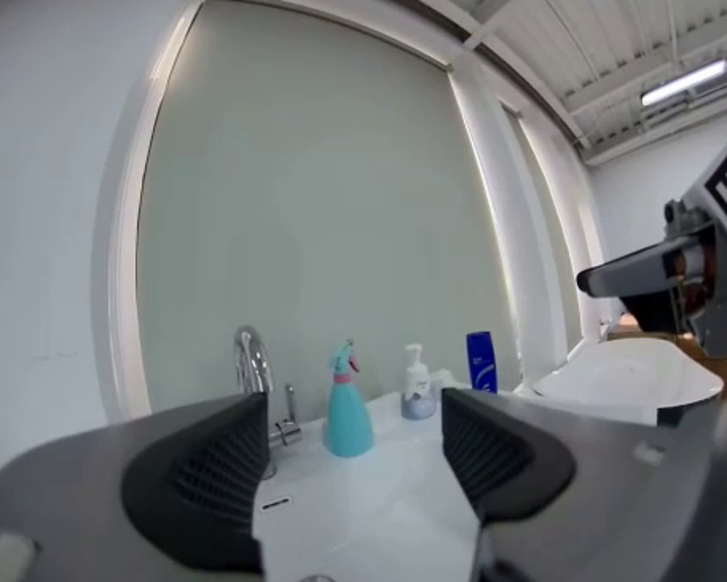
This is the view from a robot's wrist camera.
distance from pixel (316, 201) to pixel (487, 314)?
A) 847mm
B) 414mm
A

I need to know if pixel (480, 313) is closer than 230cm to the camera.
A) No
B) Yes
B

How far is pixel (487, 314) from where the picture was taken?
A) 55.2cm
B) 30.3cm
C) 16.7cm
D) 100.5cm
D

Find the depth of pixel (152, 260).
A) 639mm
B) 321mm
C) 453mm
C

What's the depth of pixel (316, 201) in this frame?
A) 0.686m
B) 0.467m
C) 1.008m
A

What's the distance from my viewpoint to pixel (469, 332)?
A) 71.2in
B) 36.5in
B

